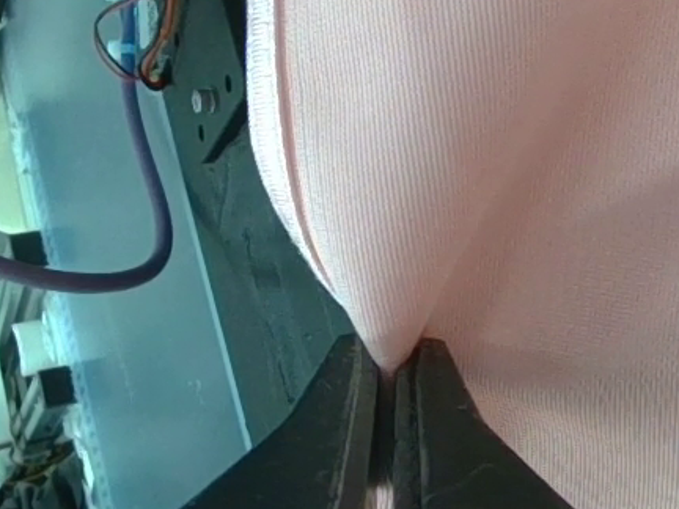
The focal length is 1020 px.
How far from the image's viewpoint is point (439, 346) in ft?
0.456

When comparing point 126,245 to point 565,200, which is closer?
point 565,200

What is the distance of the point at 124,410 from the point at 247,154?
302mm

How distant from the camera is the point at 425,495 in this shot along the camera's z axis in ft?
0.284

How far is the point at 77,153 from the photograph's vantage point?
64.5 centimetres

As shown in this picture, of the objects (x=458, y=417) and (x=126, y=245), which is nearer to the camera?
(x=458, y=417)

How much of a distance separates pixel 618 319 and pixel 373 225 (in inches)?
1.75

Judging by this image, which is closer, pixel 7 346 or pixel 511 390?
pixel 511 390

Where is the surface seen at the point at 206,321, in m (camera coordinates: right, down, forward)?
(-0.057, 0.029, 0.444)

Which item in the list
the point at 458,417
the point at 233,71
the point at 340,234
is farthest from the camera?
the point at 233,71

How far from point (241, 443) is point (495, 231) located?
0.983 ft

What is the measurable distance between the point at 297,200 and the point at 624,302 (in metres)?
0.054

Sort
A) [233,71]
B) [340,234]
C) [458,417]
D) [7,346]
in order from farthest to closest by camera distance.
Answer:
[7,346], [233,71], [340,234], [458,417]

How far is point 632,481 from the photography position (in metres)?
0.148

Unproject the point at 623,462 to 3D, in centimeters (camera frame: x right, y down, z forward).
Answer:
(4.2, 3.1, 14.9)

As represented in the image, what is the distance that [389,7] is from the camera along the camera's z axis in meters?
0.132

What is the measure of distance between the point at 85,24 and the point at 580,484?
490 millimetres

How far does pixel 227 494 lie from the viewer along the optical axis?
0.088 meters

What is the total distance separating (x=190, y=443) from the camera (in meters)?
0.497

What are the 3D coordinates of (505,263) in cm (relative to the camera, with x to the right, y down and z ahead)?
(2.5, 0.1, 14.9)

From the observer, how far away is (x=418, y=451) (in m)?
0.098

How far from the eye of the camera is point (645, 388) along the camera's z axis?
0.494 feet
